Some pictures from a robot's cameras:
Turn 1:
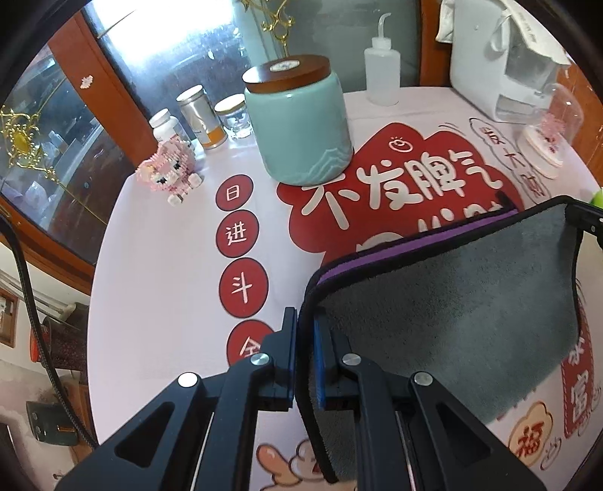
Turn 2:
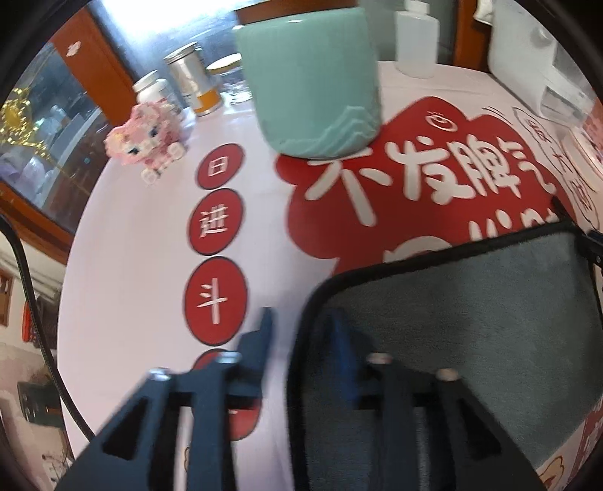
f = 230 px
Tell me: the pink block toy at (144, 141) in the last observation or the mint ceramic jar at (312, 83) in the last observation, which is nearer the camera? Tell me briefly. Closer: the mint ceramic jar
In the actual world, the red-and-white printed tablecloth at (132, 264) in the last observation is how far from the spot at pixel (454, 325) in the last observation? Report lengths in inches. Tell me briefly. Straight line: 10.6 in.
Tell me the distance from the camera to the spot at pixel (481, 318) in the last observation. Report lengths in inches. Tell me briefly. Approximately 4.1 in.
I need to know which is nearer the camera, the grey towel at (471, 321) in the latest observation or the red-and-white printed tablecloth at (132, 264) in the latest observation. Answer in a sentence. I'd say the grey towel.
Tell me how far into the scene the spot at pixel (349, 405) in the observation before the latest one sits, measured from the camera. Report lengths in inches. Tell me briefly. 2.5 in, roughly.
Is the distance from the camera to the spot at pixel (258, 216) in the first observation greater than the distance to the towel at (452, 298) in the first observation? Yep.
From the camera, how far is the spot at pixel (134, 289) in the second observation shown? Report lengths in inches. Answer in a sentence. That's 6.9 in.
